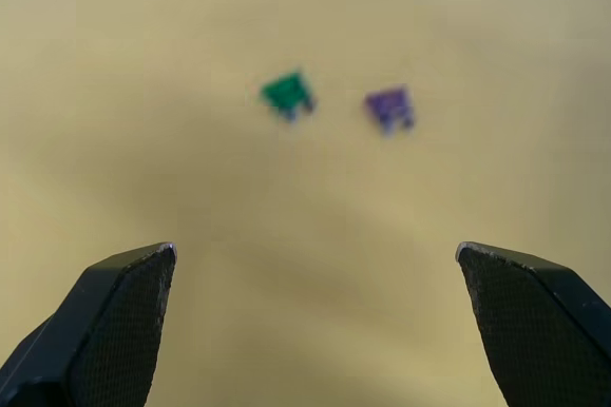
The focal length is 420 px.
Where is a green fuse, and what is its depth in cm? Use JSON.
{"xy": [286, 93], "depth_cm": 18.5}
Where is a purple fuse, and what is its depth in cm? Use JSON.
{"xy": [389, 105], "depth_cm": 18.6}
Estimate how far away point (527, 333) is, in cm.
7.6
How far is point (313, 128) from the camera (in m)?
0.18
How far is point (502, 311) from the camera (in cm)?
8.5
